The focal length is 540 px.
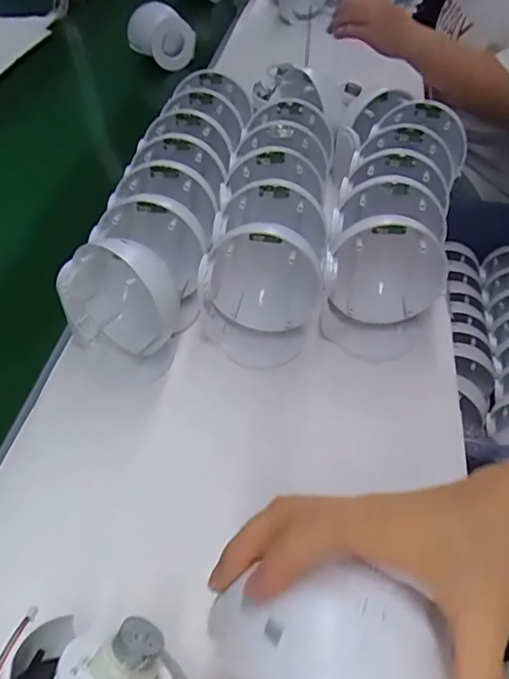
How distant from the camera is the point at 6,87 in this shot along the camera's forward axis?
1.206m

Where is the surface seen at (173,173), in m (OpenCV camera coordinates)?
(-0.082, -0.167, 0.540)

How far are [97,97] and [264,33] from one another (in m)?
0.532

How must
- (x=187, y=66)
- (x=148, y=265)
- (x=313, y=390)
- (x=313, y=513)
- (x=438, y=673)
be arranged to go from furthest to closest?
(x=187, y=66), (x=313, y=390), (x=148, y=265), (x=313, y=513), (x=438, y=673)

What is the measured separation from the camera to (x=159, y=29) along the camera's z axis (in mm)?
934

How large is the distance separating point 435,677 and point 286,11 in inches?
46.90

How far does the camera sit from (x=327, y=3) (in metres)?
1.106

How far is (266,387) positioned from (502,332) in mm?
508

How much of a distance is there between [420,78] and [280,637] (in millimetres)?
820

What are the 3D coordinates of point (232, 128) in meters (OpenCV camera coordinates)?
(-0.027, -0.252, 0.641)

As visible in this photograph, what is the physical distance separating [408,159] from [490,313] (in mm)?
443

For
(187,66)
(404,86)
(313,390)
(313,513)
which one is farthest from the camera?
(187,66)

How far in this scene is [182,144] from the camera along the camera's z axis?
1.884 ft

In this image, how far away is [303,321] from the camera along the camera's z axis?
21.06 inches

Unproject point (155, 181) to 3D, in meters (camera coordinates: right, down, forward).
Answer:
(-0.102, -0.164, 0.554)

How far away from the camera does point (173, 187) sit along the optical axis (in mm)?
552

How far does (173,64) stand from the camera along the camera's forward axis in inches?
37.64

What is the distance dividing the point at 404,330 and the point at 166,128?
347 mm

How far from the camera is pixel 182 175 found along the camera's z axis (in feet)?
1.768

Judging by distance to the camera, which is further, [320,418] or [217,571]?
[320,418]

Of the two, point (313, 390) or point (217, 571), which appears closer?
point (217, 571)

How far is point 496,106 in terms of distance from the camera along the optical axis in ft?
2.819

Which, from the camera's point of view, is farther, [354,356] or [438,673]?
[354,356]
